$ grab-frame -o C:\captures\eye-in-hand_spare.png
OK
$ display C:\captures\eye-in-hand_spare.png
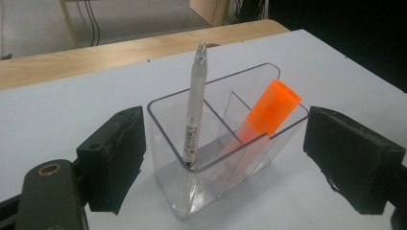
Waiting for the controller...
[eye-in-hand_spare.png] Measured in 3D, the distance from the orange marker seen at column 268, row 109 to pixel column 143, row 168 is 14 cm.
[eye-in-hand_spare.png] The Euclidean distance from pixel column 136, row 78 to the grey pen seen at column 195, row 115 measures 19 cm.
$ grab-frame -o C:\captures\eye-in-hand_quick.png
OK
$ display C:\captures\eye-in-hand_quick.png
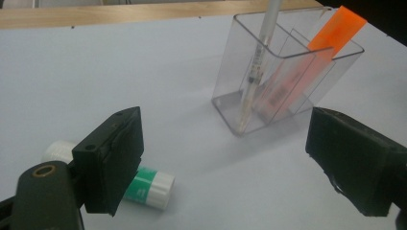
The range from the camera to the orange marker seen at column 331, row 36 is 18 cm.
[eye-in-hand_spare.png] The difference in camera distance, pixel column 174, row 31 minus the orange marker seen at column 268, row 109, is 165 cm.
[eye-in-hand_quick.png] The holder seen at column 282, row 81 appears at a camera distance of 17 cm.
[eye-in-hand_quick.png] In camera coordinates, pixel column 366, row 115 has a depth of 28 cm.
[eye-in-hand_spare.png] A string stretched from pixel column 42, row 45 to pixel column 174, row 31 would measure 97 cm.
